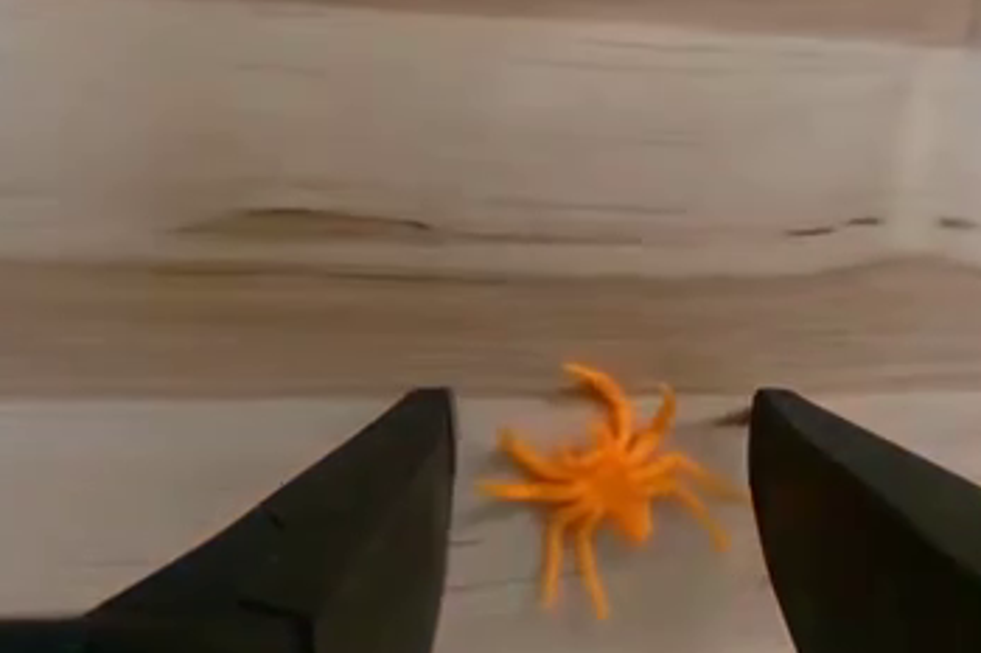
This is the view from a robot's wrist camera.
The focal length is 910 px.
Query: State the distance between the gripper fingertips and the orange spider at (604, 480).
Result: approximately 0.7 cm
